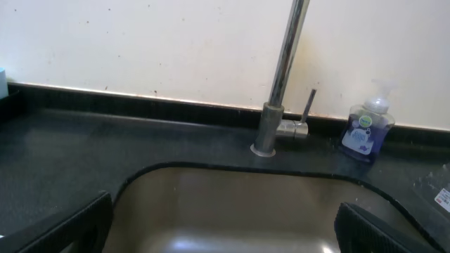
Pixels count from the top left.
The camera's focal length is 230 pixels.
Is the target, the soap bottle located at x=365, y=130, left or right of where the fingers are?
right
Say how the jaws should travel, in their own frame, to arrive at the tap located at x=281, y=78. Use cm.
8.6 to the right / 2.7 down / 29.3 forward
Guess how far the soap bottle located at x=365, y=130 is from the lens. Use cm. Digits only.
42.9
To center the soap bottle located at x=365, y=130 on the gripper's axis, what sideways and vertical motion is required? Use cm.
26.0 to the right / 13.0 down
